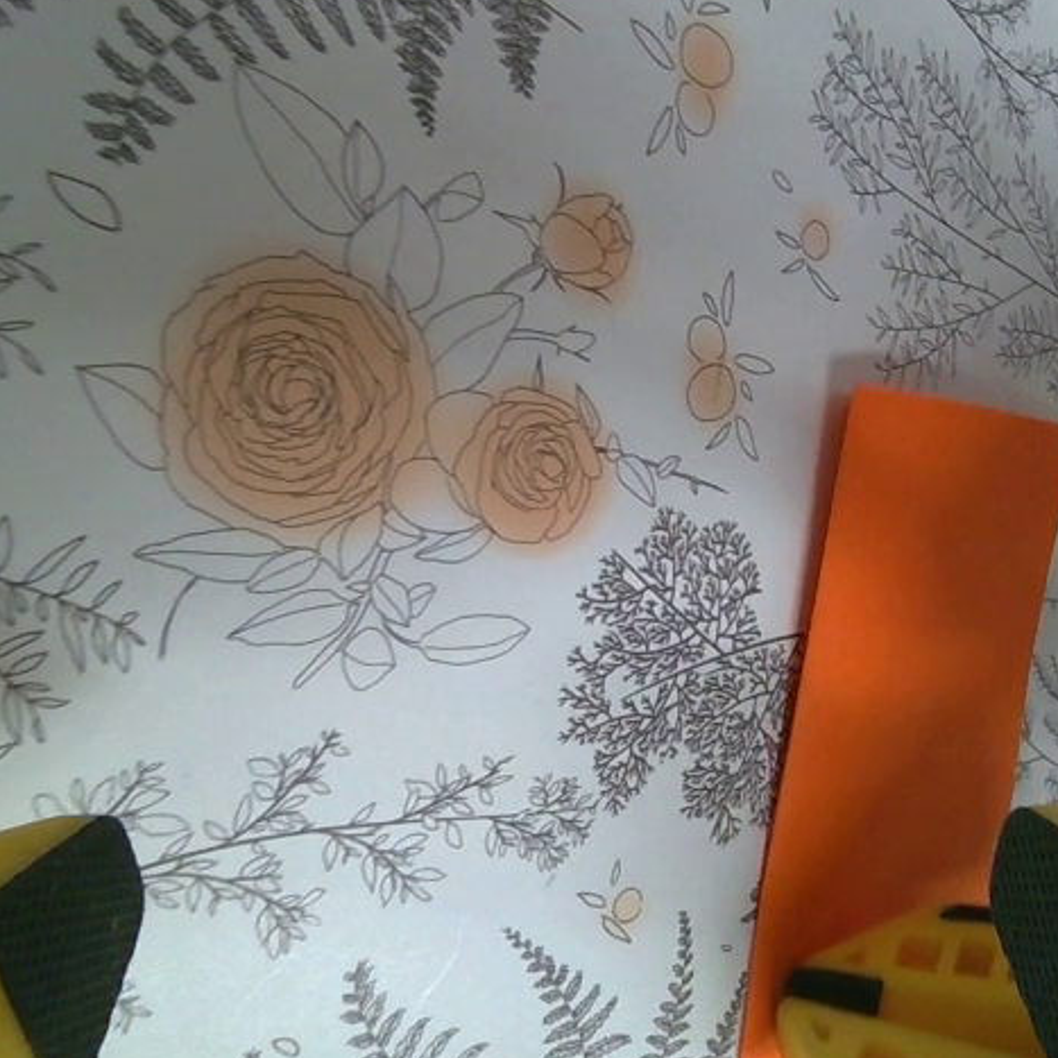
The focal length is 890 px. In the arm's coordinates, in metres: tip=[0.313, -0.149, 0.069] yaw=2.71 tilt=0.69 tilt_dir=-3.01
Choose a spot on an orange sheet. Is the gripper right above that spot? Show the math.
Orange sheet: at (893, 798)
Where the gripper would land: (363, 720)
Error right in the image: about 0.132 m
Error up in the image: about -0.045 m
Image right, in the arm's axes = (cos(yaw), sin(yaw)) = (cos(2.71), sin(2.71)) = (-0.908, 0.418)
Image up, in the arm's axes = (-sin(yaw), cos(yaw)) = (-0.418, -0.908)
Move = error right * image right + error up * image up = 0.132 * (-0.908, 0.418) + (-0.045) * (-0.418, -0.908) = (-0.101, 0.096) m
New position = tip + move = (0.313, -0.149) + (-0.101, 0.096) = (0.212, -0.053) m
Length of the move = sqrt((-0.101)^2 + 0.096^2) = 0.139 m
Lined up (within 0.02 m)? 0.139 >= 0.02, so no
